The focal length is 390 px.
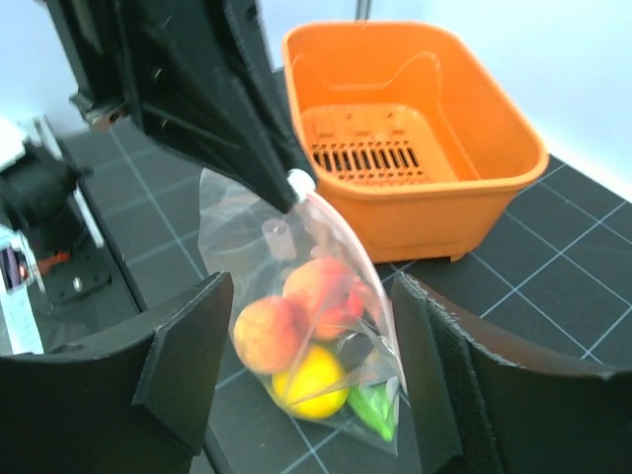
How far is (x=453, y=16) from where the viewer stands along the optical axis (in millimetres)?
756

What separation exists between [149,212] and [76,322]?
7.07 inches

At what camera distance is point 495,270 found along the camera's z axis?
1.708 feet

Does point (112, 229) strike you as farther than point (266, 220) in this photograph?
Yes

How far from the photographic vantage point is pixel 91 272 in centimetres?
47.9

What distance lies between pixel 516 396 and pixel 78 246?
1.837 ft

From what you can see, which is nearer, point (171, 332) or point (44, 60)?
point (171, 332)

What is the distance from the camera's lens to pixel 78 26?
13.5 cm

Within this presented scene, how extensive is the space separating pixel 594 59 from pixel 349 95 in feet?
1.274

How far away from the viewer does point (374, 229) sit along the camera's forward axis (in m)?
0.420

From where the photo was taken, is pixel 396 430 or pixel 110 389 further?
pixel 396 430

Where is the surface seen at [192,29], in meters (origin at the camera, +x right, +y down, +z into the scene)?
(-0.043, -0.071, 0.131)

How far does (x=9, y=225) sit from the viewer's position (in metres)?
0.414

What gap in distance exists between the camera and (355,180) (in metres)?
0.594

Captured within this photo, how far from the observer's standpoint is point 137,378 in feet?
0.236

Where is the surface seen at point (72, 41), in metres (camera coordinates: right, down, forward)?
(-0.089, -0.071, 0.139)

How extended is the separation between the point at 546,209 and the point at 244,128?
586 mm
